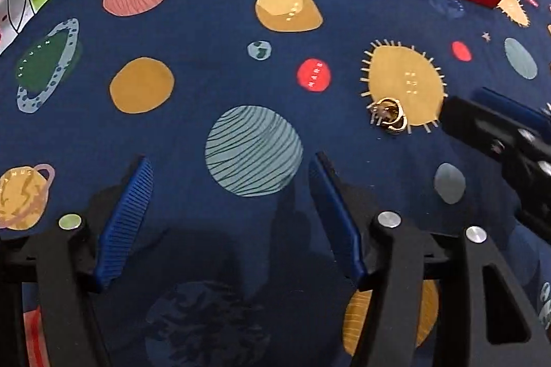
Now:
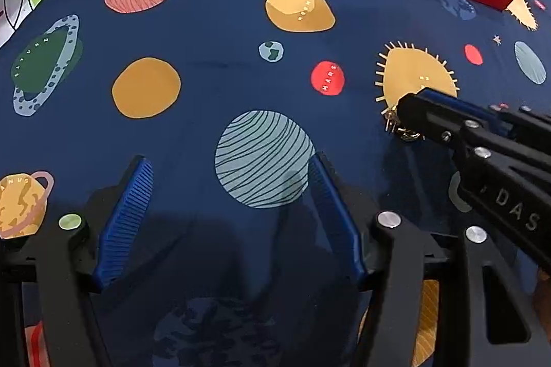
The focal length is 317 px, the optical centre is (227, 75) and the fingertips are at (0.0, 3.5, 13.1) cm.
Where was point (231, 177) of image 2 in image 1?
[220, 167]
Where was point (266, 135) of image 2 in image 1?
[254, 129]
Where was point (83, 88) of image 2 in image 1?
[82, 87]
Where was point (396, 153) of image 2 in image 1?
[381, 146]
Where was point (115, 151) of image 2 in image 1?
[113, 145]
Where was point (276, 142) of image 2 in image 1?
[263, 135]
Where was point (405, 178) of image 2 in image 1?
[391, 170]
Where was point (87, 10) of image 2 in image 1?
[86, 14]
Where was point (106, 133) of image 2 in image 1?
[104, 128]
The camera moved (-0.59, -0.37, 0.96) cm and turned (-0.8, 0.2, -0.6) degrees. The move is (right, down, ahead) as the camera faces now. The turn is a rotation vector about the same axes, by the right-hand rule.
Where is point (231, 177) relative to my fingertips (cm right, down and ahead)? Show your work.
In image 1: (220, 167)
Lens distortion: small
Without the rotation = (220, 167) rotated by (0.8, -0.2, 0.6) degrees = (218, 162)
Disparity in y = 162 - 177 = -15 px
Pixels from centre = 162 - 75 = 87 px
Depth = (focal length * move down - pixels from centre * move ahead) / disparity = (317 * (-0.37) - 87 * 0.96) / (-15) = (-117.29 - 83.52) / (-15) = -200.81 / (-15) = 13.4 cm
Right of the camera = (x - centre x) * depth / focal length = (231 - 227) * 13.4 / 317 = 0.2 cm
Down from the camera = (y - centre y) * depth / focal length = (177 - 75) * 13.4 / 317 = 4.3 cm
Offset = (right, down, depth) - fingertips = (0.2, 4.3, 13.4) - (0.0, 3.5, 13.1) = (0.2, 0.8, 0.3) cm
Would closing now pinch that exact spot? yes
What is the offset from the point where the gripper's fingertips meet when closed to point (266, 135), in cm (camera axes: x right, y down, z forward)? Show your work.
In image 1: (254, 129)
Lens distortion: small
Without the rotation = (254, 129) rotated by (0.8, -0.2, 0.6) degrees = (252, 125)
Disparity in x = 252 - 266 = -14 px
Pixels from centre = 252 - 227 = 25 px
Depth = (focal length * move right - pixels from centre * move ahead) / disparity = (317 * (-0.59) - 25 * 0.96) / (-14) = (-187.03 - 24) / (-14) = -211.03 / (-14) = 15.1 cm
Right of the camera = (x - centre x) * depth / focal length = (266 - 227) * 15.1 / 317 = 1.9 cm
Down from the camera = (y - centre y) * depth / focal length = (135 - 75) * 15.1 / 317 = 2.9 cm
Offset = (right, down, depth) - fingertips = (1.9, 2.9, 15.1) - (0.0, 3.5, 13.1) = (1.9, -0.6, 2.0) cm
Would closing now pinch that exact spot? no
